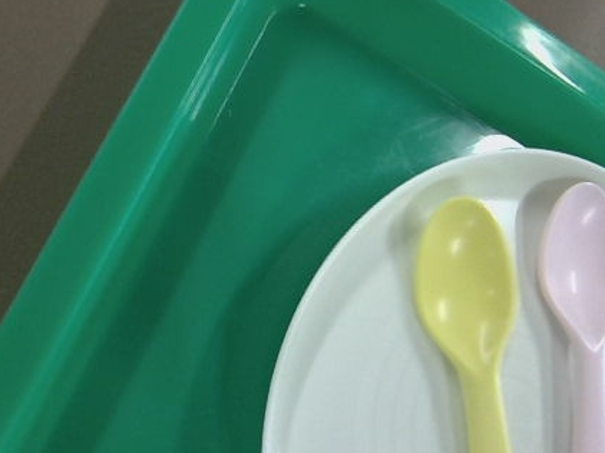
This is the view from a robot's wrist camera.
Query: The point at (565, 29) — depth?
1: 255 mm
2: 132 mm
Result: 1
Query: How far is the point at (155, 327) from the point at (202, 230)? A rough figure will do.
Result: 31 mm
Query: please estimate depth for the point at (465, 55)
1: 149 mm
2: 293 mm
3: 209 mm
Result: 3
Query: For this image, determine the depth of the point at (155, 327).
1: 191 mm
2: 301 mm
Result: 1
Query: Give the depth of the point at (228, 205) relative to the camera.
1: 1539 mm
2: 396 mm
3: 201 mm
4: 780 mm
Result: 3
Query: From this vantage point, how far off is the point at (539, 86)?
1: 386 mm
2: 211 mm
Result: 2
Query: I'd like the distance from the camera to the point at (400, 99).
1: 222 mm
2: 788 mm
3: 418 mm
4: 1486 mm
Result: 1
